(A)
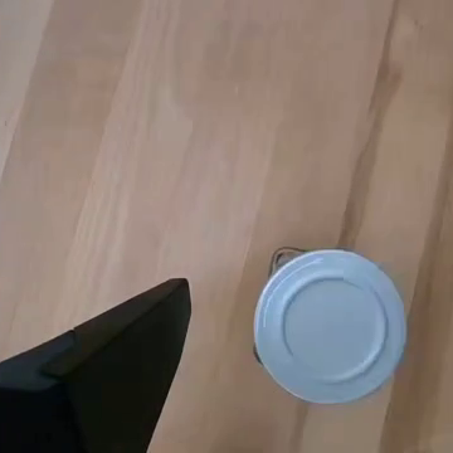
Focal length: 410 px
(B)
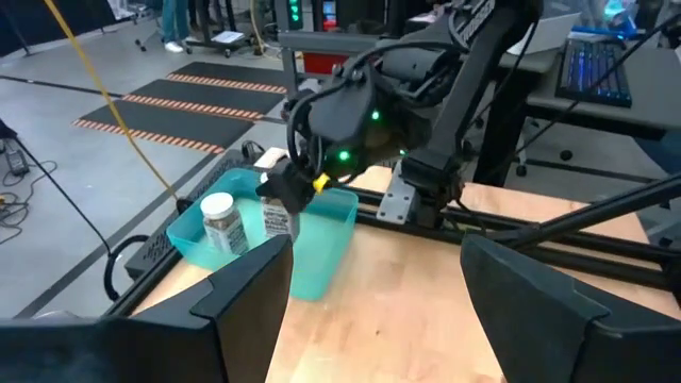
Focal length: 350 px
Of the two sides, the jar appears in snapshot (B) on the left.
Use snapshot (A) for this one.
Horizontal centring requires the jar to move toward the left.
